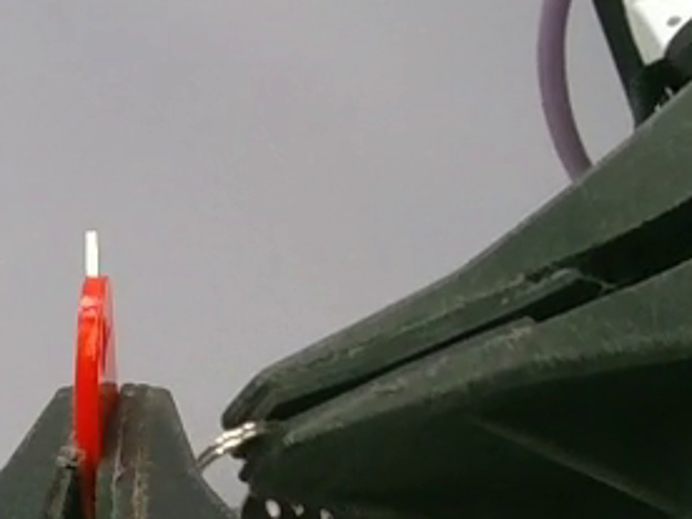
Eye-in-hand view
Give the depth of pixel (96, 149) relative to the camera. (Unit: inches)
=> 31.0
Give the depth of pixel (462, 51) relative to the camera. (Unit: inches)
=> 30.0
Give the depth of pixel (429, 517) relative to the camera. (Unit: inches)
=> 7.2
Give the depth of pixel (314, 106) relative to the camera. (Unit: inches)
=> 30.6
